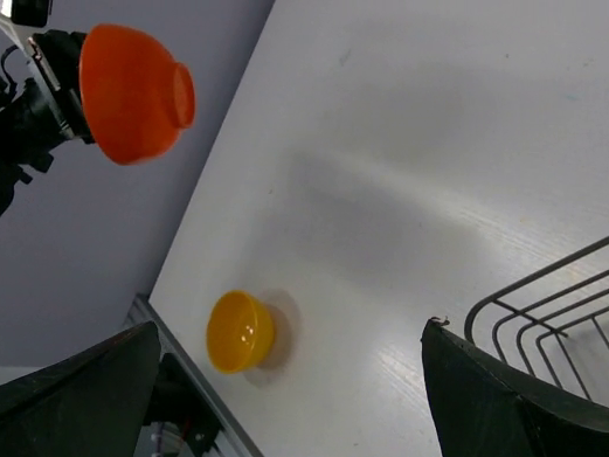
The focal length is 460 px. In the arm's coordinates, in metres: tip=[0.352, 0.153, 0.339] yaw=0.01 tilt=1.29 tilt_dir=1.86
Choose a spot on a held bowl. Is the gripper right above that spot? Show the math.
Held bowl: pixel (137, 91)
Spot straight below the gripper: (573, 384)
Error right in the image ≈ -0.179 m
Error up in the image ≈ 0.204 m
Image right, in the arm's axes = (cos(yaw), sin(yaw)) = (cos(0.01), sin(0.01)) = (1.000, 0.010)
Image up, in the arm's axes = (-sin(yaw), cos(yaw)) = (-0.010, 1.000)
Move = error right * image right + error up * image up = -0.179 * (1.000, 0.010) + 0.204 * (-0.010, 1.000) = (-0.181, 0.202) m
New position = tip + move = (0.352, 0.153) + (-0.181, 0.202) = (0.171, 0.355) m
Length of the move = sqrt((-0.181)^2 + 0.202^2) = 0.271 m
Lined up (within 0.02 m)? 0.271 >= 0.02, so no
